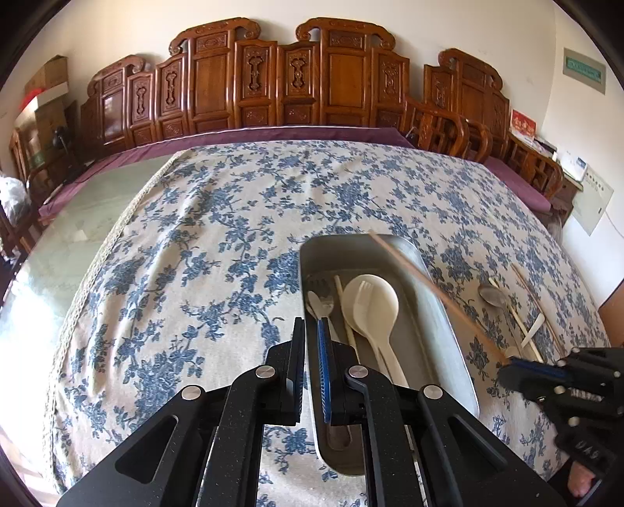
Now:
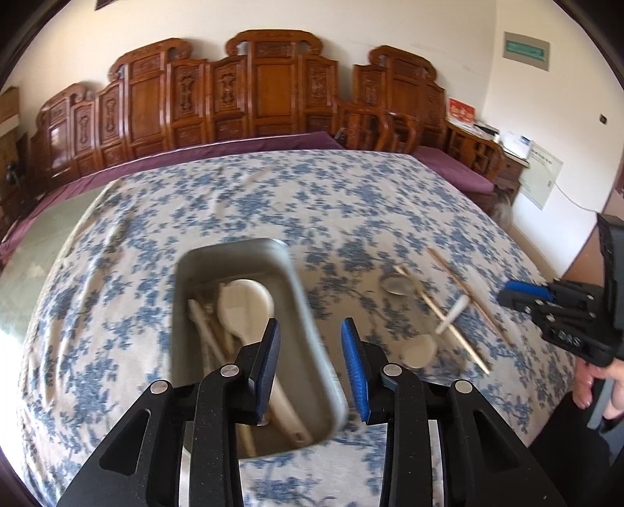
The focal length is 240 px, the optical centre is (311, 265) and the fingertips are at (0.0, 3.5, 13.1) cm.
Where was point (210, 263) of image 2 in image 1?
[328, 253]
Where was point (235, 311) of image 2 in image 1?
[360, 308]
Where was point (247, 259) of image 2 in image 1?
[367, 253]
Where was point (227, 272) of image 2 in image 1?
[341, 264]
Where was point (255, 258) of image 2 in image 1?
[376, 254]
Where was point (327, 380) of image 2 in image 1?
[457, 384]
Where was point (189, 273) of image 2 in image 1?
[307, 262]
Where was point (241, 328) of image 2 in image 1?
[364, 326]
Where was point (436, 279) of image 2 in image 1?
[520, 295]
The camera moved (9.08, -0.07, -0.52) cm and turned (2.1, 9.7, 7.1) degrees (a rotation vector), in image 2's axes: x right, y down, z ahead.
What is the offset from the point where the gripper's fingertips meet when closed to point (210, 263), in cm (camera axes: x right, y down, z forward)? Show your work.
Match in image 1: (328, 253)
Lens distortion: too large to triangulate
Depth by eye ≈ 25.6 cm
Right of the camera ≈ -11.5 cm
Down from the camera ≈ -0.2 cm
Offset = (right, down, depth) - fingertips = (-11.5, -0.2, 25.6) - (0.0, 3.5, 13.1) = (-11.5, -3.7, 12.5) cm
If I closed now, would that point be between the fingertips? no
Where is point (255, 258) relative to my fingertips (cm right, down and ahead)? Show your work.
Match in image 1: (376, 254)
Lens distortion: small
With the camera's turn undone = (376, 254) rotated by (-2.1, -9.7, -7.1) degrees = (333, 258)
Parallax in x = 333 - 255 = 78 px
Pixels from centre = 333 - 311 = 22 px
Depth = (focal length * move right - pixels from centre * move ahead) / parallax = (240 * 9.08 - 22 * (-0.52)) / 78 = (2179.2 - (-11.44)) / 78 = 2190.64 / 78 = 28.1 cm
Right of the camera = (x - centre x) * depth / focal length = (255 - 311) * 28.1 / 240 = -6.6 cm
Down from the camera = (y - centre y) * depth / focal length = (258 - 265) * 28.1 / 240 = -0.8 cm
Offset = (right, down, depth) - fingertips = (-6.6, -0.8, 28.1) - (0.0, 3.5, 13.1) = (-6.6, -4.3, 15.0) cm
If I closed now, would that point be between the fingertips? no
